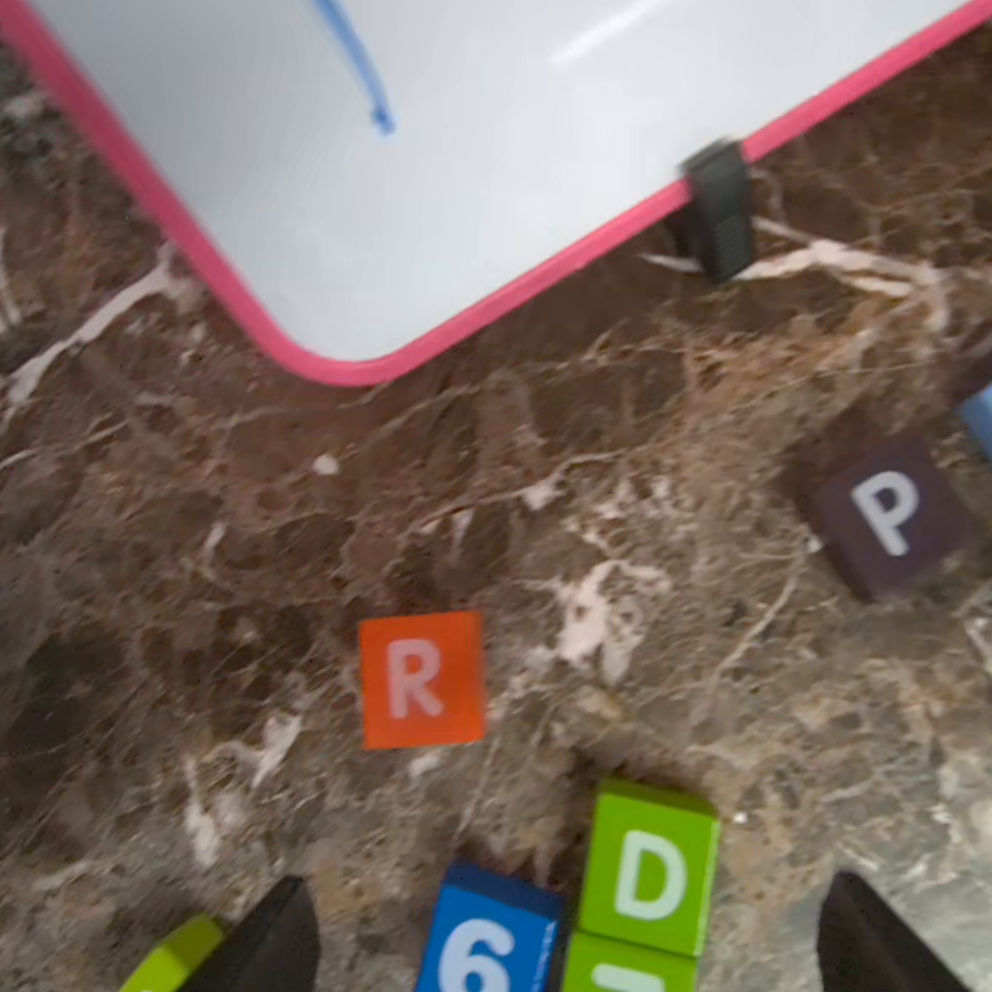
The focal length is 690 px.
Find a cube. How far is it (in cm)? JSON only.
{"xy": [496, 918], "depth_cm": 16.2}
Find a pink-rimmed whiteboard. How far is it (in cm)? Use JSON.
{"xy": [564, 57], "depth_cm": 13.9}
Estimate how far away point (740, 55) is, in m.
0.151
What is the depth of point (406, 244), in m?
0.150
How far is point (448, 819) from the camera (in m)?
0.180
